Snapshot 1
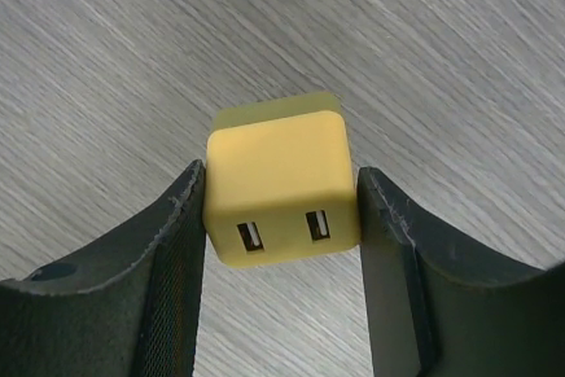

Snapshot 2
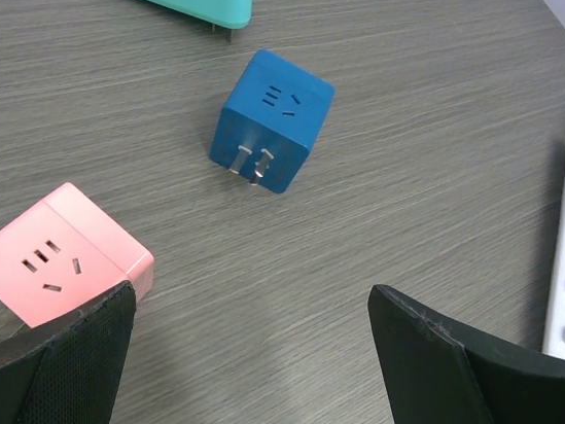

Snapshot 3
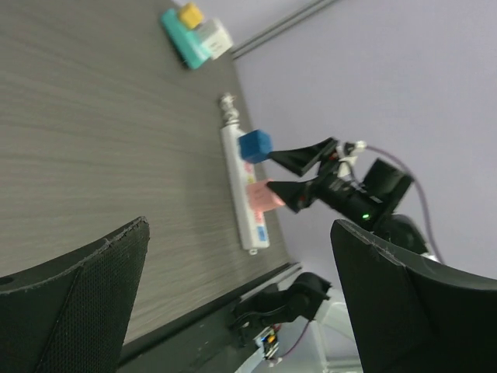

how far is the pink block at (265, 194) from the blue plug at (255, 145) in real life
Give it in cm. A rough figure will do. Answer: 12
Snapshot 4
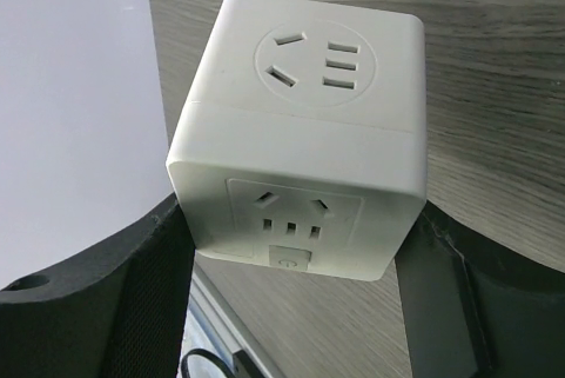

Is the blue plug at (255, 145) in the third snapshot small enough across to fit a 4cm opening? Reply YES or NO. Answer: NO.
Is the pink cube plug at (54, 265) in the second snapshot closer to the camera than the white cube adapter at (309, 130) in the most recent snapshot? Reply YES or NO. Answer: NO.
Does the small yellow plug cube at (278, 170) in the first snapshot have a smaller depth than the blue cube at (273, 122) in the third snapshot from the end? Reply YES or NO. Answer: YES.
